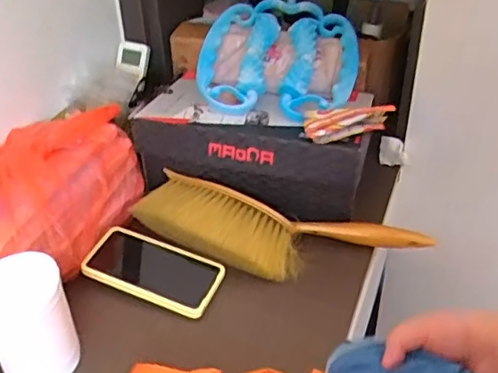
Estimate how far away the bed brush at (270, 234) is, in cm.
77.1
